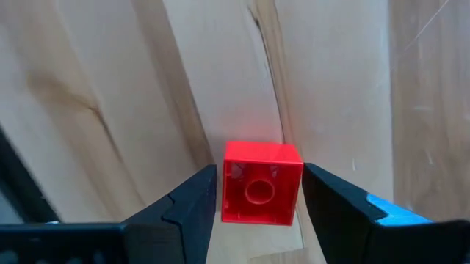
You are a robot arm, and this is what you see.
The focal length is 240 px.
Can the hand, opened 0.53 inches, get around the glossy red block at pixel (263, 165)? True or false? false
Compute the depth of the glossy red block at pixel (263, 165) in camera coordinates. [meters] 0.096 meters
